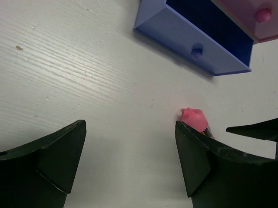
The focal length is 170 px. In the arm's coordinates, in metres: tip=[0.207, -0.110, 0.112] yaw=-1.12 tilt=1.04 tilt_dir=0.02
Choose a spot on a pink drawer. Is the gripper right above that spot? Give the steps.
Pink drawer: at (245, 17)
Spot straight below the gripper: (89, 118)
Gap right in the picture ≈ 0.215 m
Gap up in the picture ≈ 0.159 m
Picture right, in the arm's axes = (cos(yaw), sin(yaw)) = (cos(-1.12), sin(-1.12)) = (0.436, -0.900)
Picture up, in the arm's axes = (-sin(yaw), cos(yaw)) = (0.900, 0.436)
Move = gap right · picture right + gap up · picture up = 0.215 · (0.436, -0.900) + 0.159 · (0.900, 0.436) = (0.237, -0.124) m
Target = tip + move = (0.207, -0.110) + (0.237, -0.124) = (0.444, -0.234) m
Distance to move = √(0.237² + (-0.124)²) = 0.267 m
Lined up (within 0.02 m)? 0.267 ≥ 0.02, so no
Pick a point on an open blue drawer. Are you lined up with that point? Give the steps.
Open blue drawer: at (191, 37)
Spot straight below the gripper: (89, 118)
Gap right in the picture ≈ 0.131 m
Gap up in the picture ≈ 0.122 m
Picture right, in the arm's axes = (cos(yaw), sin(yaw)) = (cos(-1.12), sin(-1.12)) = (0.436, -0.900)
Picture up, in the arm's axes = (-sin(yaw), cos(yaw)) = (0.900, 0.436)
Move = gap right · picture right + gap up · picture up = 0.131 · (0.436, -0.900) + 0.122 · (0.900, 0.436) = (0.167, -0.065) m
Target = tip + move = (0.207, -0.110) + (0.167, -0.065) = (0.374, -0.175) m
Distance to move = √(0.167² + (-0.065)²) = 0.179 m
Lined up (within 0.02 m)? 0.179 ≥ 0.02, so no
